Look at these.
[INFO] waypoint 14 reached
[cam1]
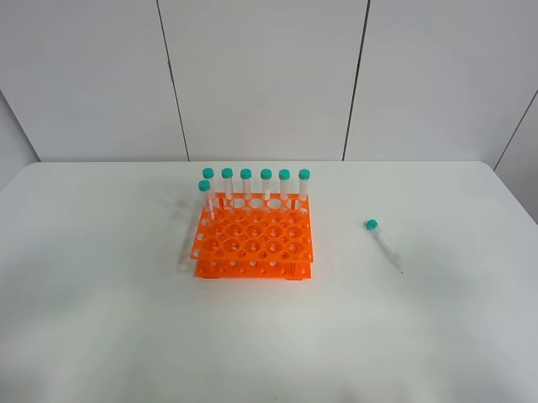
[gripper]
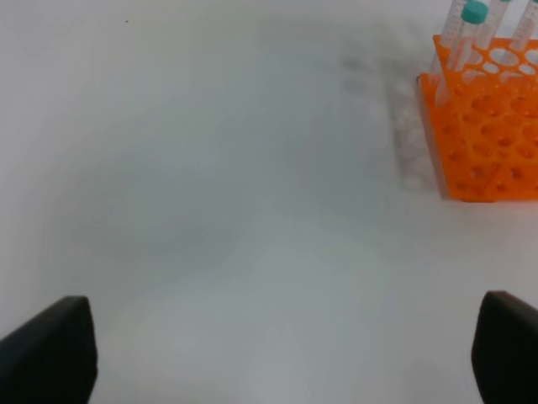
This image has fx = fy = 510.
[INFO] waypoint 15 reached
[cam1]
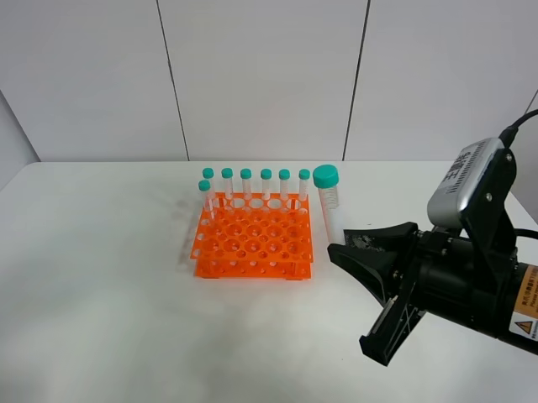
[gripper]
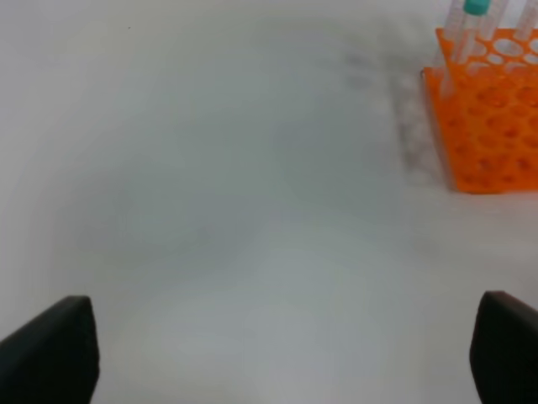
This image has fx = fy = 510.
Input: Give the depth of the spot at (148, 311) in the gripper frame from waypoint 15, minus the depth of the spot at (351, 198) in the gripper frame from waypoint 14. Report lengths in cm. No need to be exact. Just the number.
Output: -7
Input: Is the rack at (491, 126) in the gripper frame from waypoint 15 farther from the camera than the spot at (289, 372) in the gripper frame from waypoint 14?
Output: yes
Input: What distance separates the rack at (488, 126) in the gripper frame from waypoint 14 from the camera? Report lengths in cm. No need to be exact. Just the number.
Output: 46
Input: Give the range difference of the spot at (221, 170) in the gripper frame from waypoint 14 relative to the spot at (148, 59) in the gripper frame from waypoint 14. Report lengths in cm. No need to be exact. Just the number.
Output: -9
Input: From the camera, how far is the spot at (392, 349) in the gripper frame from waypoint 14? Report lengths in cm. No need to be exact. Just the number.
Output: 37
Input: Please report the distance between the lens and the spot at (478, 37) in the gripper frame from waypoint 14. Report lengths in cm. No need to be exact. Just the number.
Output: 49
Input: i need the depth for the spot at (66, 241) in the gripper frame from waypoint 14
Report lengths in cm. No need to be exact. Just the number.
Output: 41
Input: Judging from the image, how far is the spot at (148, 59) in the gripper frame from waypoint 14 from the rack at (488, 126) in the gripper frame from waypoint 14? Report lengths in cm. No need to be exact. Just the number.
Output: 35
